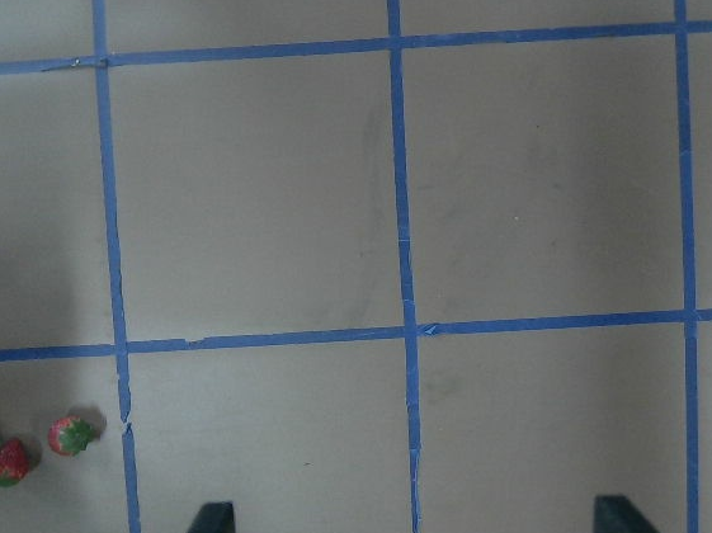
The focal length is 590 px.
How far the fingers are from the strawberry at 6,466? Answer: Roughly 0.441 meters.
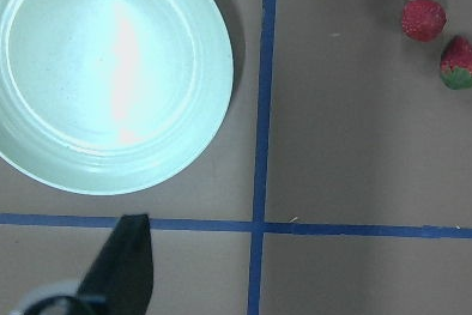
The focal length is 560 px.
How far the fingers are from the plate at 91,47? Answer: Roughly 0.294 meters.
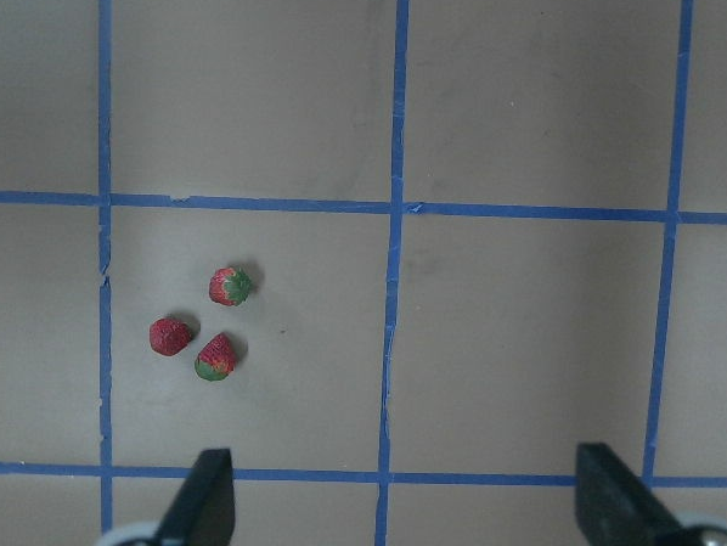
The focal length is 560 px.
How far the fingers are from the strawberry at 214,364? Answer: Roughly 0.318 meters.
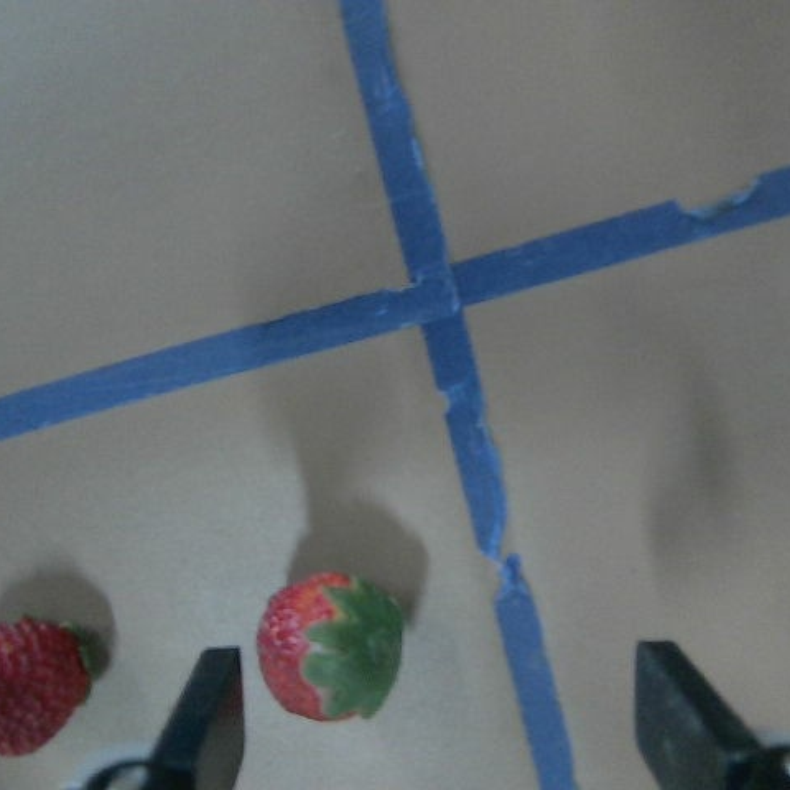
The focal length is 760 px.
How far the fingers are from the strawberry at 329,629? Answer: Roughly 0.024 meters.
